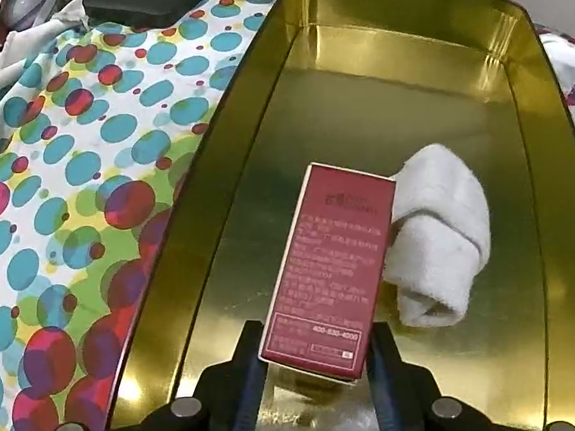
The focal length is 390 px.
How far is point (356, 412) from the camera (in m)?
0.132
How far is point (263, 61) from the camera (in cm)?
18.8
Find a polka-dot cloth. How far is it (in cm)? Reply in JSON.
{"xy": [41, 227], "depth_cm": 18.0}
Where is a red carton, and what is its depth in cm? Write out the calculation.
Location: (330, 271)
Edge pixels: (308, 372), (350, 170)
Span in the image = √((350 - 308)² + (372 - 170)²) = 206 px
Actual span ≈ 6.1 cm
Depth = focal length × actual span / span in the image = 390 × 6.1 / 206 = 11.5 cm
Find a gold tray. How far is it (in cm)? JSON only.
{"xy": [362, 68], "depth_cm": 23.5}
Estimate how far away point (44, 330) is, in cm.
15.2
